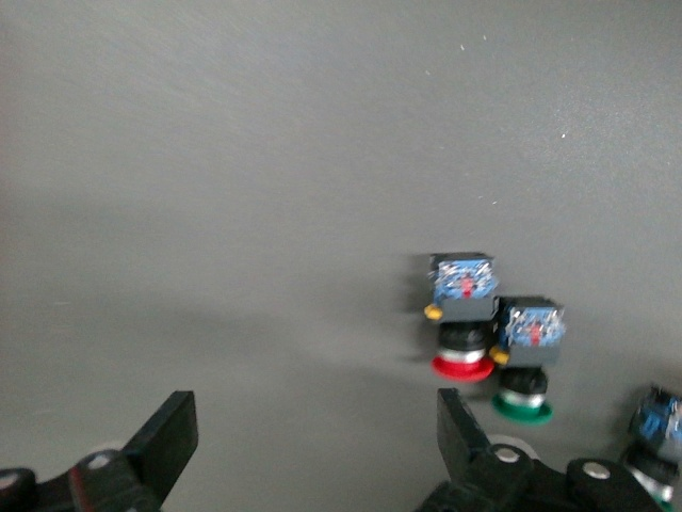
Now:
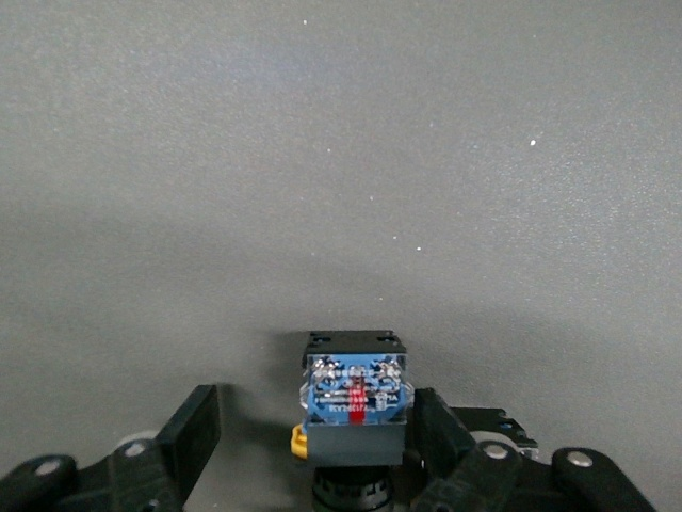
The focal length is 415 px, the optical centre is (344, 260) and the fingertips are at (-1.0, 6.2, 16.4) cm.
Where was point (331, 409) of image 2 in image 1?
[452, 290]
